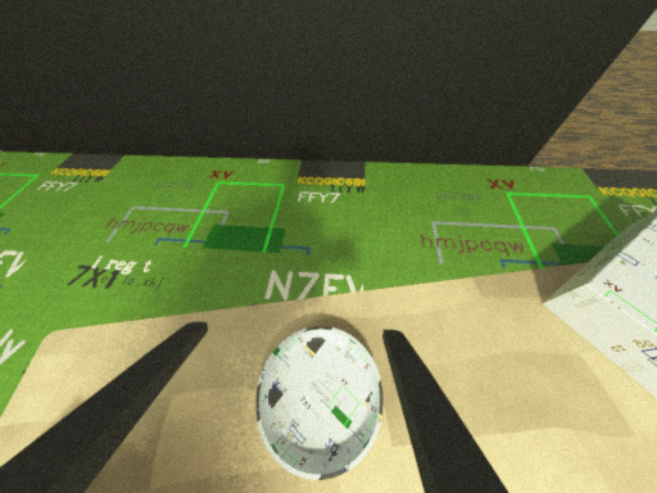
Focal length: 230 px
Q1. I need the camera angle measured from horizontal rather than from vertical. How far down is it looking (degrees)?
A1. Around 57 deg.

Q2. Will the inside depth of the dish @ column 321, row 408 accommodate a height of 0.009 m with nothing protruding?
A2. Yes.

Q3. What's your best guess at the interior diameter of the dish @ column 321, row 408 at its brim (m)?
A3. Around 0.085 m.

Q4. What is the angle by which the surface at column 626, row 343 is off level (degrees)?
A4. Around 90 deg.

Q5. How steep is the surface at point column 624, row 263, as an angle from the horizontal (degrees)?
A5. Around 0 deg.

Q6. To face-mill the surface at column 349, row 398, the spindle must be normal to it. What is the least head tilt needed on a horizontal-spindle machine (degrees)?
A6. Around 90 deg.

